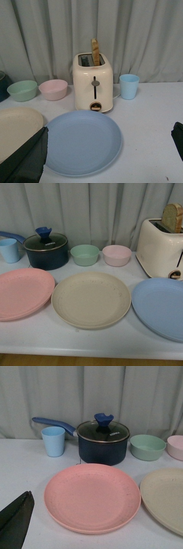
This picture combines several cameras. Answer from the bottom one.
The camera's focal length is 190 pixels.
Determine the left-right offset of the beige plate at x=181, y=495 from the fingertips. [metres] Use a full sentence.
The left/right displacement of the beige plate at x=181, y=495 relative to the tool tip is 0.226 metres to the right.

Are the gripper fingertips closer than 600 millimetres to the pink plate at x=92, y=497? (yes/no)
Yes.

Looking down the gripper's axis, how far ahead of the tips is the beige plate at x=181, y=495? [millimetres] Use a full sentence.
Looking down the gripper's axis, the fingertips are behind the beige plate at x=181, y=495 by 272 millimetres.

